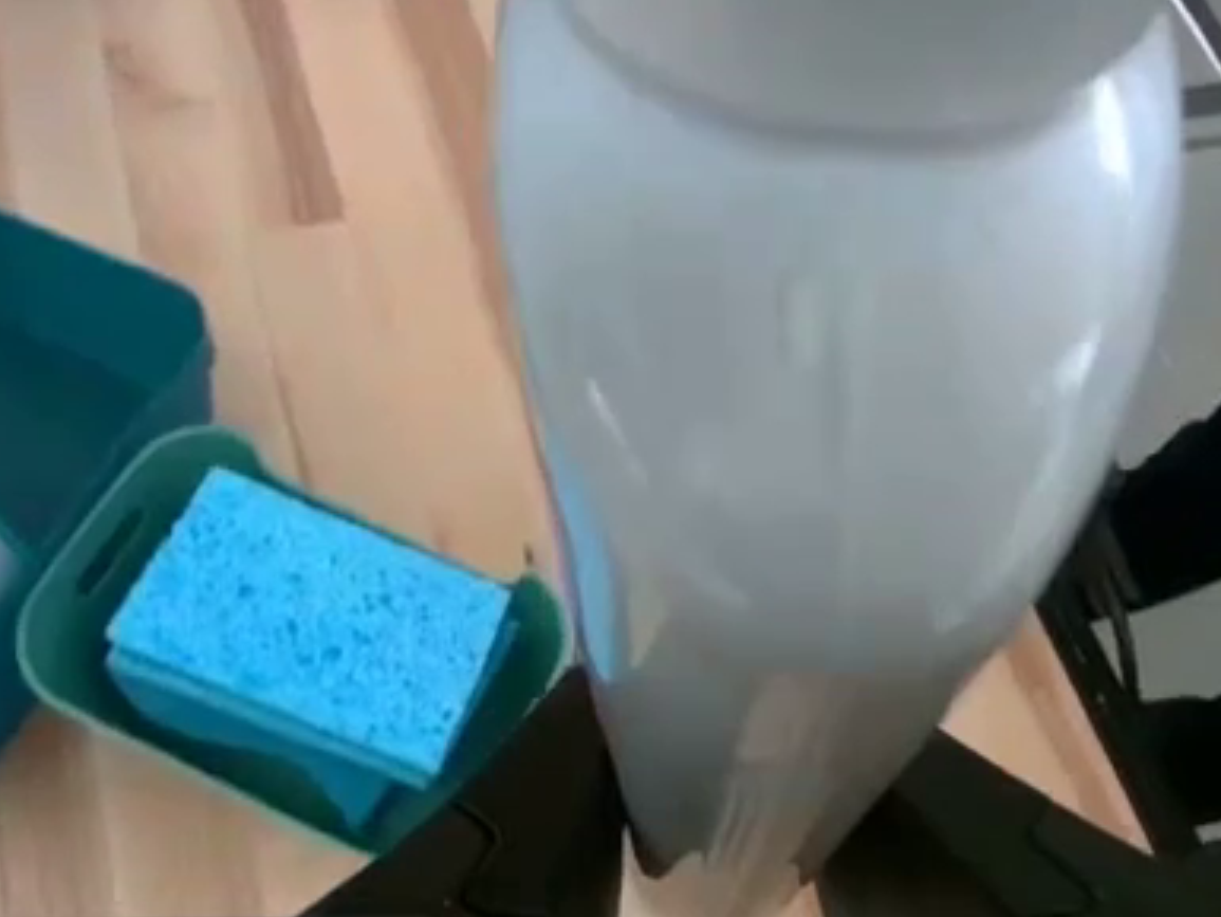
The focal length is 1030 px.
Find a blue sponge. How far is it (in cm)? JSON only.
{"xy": [299, 626], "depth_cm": 30.6}
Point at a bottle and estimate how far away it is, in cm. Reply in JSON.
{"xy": [835, 153], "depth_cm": 5.2}
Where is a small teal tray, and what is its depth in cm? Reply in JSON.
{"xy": [33, 344], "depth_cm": 40.1}
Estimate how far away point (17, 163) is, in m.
0.441
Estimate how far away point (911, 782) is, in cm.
7.8
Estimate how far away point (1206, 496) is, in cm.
90.2
